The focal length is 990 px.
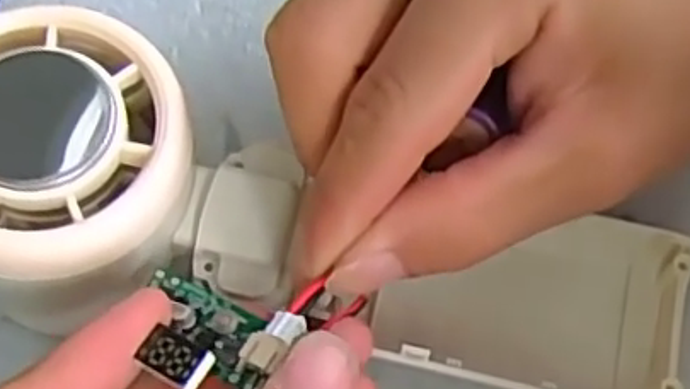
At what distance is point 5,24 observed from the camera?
19.9 centimetres

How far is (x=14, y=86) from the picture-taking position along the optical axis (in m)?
0.193

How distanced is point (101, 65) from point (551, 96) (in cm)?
8.8

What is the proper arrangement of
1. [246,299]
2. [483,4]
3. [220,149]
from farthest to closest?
[220,149] > [246,299] > [483,4]

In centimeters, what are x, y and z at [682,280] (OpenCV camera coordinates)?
(7.4, 1.9, 21.5)

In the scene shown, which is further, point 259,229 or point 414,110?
point 259,229

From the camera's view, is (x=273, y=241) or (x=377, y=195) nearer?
(x=377, y=195)

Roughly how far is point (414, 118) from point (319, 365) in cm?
4.7

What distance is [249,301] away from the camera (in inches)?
8.01

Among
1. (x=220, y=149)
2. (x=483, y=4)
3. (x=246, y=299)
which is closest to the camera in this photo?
(x=483, y=4)

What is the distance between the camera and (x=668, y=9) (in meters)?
0.183

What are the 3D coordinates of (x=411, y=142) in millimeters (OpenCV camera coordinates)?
(12, -9, 178)

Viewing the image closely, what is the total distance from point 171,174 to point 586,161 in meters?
0.079

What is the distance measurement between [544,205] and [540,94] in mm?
21

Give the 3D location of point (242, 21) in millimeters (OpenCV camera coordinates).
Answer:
(-27, -46, 262)

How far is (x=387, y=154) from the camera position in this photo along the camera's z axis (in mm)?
178

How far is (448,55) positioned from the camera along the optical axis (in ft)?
0.568

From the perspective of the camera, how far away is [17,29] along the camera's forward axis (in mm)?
199

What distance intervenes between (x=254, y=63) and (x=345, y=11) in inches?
3.24

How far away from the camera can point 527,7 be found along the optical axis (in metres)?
0.172

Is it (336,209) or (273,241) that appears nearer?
(336,209)

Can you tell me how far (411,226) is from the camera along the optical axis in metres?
0.185

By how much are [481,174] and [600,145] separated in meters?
0.023
